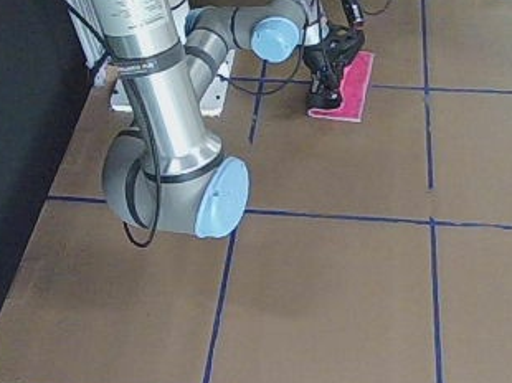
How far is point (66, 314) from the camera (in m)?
1.12
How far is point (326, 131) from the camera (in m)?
1.40
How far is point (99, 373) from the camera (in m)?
1.06
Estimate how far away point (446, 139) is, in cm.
137.8
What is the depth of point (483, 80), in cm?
149.8
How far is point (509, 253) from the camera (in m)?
1.20
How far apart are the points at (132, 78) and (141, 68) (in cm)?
1.9
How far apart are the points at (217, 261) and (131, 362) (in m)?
0.25
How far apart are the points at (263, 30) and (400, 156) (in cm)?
44.3
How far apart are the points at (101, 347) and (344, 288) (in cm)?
45.2
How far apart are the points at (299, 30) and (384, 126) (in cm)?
38.4
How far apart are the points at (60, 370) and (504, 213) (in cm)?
90.1
